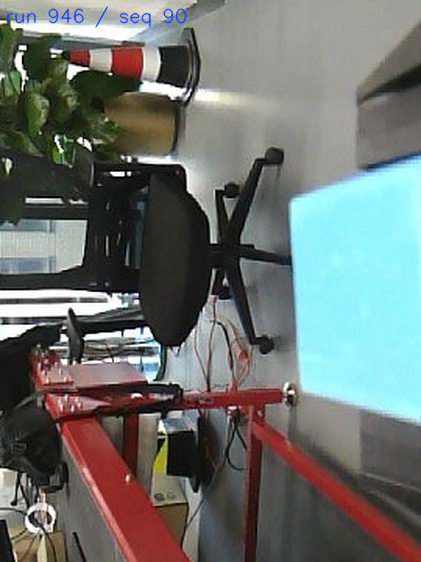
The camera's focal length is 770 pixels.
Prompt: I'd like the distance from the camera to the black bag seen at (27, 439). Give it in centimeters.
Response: 202 cm.

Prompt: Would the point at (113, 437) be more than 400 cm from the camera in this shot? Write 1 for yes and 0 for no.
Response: 0

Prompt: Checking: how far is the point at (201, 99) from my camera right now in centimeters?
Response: 301 cm from the camera.

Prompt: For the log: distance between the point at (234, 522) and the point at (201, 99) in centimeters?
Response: approx 158 cm

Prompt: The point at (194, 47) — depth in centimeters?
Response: The point at (194, 47) sits about 302 cm away.

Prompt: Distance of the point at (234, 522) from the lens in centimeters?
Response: Looks like 274 cm.

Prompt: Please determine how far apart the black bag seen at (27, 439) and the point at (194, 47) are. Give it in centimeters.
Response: Close to 170 cm.

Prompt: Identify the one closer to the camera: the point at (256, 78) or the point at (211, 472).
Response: The point at (256, 78), it seems.

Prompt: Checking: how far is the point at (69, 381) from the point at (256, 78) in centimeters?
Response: They're about 114 cm apart.

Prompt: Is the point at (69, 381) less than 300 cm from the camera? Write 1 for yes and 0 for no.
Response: 1

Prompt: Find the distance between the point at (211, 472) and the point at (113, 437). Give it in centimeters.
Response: roughly 80 cm

